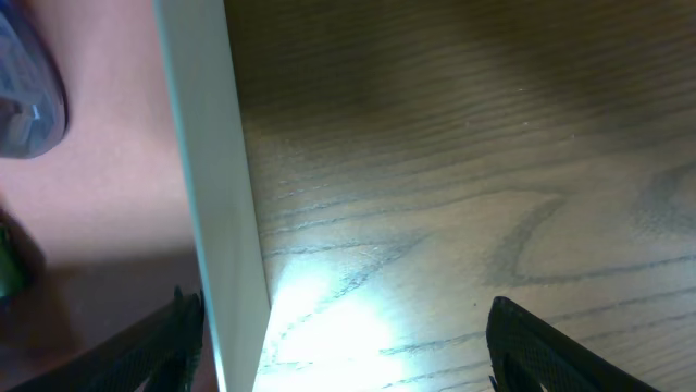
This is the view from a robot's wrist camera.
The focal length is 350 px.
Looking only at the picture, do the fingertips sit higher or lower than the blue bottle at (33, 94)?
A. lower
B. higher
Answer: A. lower
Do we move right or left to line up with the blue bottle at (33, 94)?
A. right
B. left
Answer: B. left
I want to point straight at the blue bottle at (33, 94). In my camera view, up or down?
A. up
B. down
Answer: A. up
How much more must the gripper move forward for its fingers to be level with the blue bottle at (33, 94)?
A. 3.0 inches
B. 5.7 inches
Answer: A. 3.0 inches
